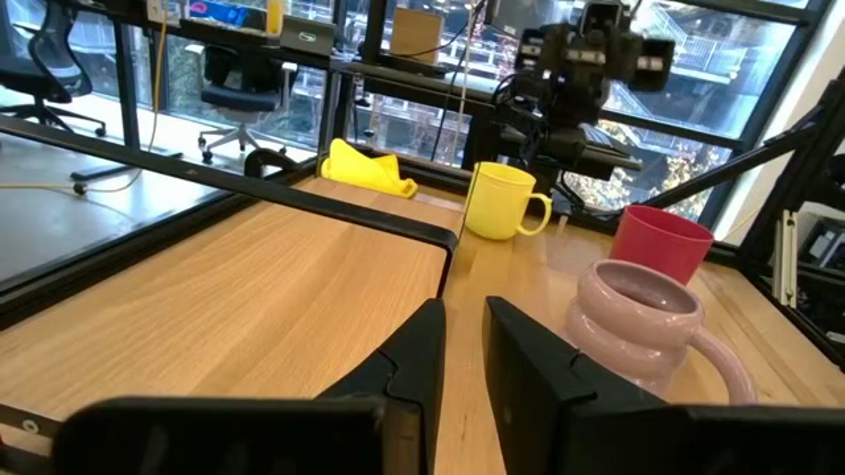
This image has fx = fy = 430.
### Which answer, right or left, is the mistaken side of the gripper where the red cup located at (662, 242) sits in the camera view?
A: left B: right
A

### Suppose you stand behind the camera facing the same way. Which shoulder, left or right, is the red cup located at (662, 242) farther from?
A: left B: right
A

